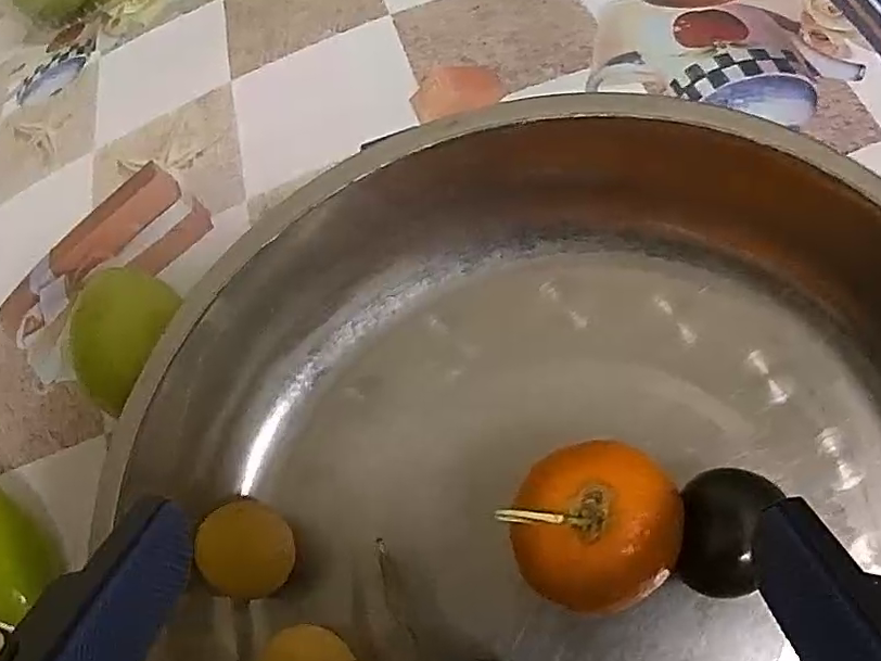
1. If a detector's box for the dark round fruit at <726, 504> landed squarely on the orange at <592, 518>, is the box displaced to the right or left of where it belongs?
left
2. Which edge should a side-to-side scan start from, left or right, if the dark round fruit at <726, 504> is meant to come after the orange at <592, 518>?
left
